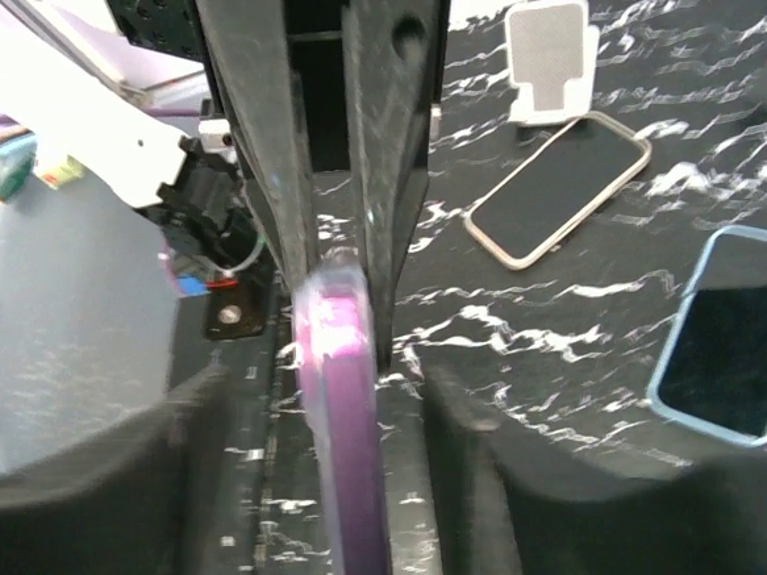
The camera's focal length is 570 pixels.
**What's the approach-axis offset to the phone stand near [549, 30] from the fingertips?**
39.3 centimeters.

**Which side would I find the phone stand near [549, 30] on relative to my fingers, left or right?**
It's right for the phone stand near [549, 30].

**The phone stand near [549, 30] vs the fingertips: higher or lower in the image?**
The phone stand near [549, 30] is higher in the image.

